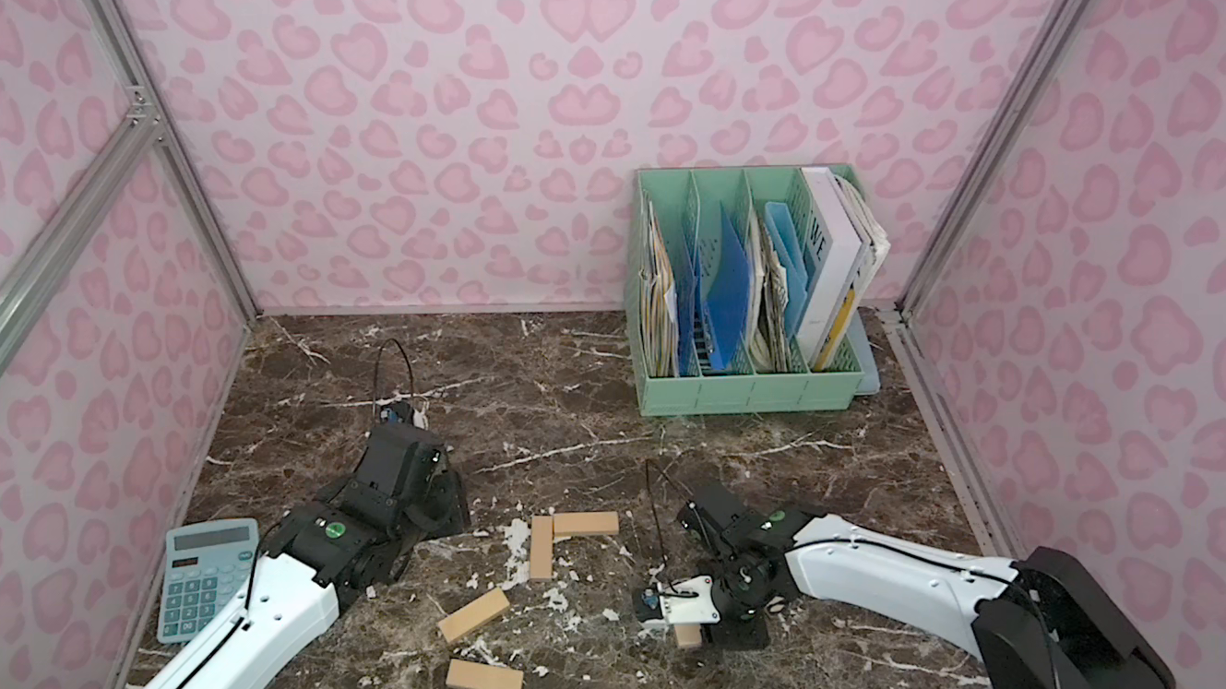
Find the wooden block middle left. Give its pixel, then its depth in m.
(466, 619), 0.879 m
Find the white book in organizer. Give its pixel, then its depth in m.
(825, 323), 1.060 m
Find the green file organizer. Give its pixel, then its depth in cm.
(743, 287), 98.7 cm
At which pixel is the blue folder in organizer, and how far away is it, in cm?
(729, 350), 111.2 cm
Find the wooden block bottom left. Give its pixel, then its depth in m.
(481, 676), 0.830 m
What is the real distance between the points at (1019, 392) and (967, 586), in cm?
65.9
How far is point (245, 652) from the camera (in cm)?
47.0
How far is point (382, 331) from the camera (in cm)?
121.0
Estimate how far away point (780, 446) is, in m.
1.049
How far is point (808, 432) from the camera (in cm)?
106.5
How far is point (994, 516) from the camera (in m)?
1.018
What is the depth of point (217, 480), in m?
1.019
